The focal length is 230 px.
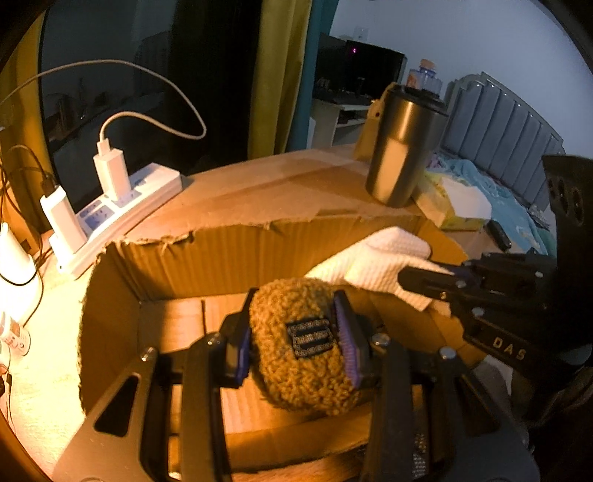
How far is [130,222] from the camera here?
20.6 cm

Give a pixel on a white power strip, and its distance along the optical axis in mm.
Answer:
(122, 208), 198 mm

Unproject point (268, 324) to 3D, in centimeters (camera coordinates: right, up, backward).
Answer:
(-1.0, -3.4, -8.6)

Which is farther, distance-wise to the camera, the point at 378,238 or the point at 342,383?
the point at 378,238

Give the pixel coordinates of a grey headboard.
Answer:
(503,126)

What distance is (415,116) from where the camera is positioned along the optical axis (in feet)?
0.680

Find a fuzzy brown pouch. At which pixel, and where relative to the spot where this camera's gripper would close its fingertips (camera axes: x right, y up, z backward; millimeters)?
(303, 345), offset (4, -6, 49)

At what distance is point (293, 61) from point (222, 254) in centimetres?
81.6

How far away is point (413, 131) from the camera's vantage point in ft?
0.727

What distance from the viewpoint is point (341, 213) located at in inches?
10.99

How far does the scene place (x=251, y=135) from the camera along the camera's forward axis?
0.755 m

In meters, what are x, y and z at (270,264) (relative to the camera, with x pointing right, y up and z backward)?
(-0.018, -0.018, -0.163)

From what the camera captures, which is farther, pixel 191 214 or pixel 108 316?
pixel 191 214

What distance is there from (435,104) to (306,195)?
8.25 inches

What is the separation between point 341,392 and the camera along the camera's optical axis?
76 millimetres

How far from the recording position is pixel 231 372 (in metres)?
0.066

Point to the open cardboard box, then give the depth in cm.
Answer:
(222, 256), 14.4 cm

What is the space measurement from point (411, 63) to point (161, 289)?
80.75 inches

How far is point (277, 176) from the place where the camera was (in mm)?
324

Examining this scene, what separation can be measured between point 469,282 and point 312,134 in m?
1.068

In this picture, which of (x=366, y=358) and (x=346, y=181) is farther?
(x=346, y=181)
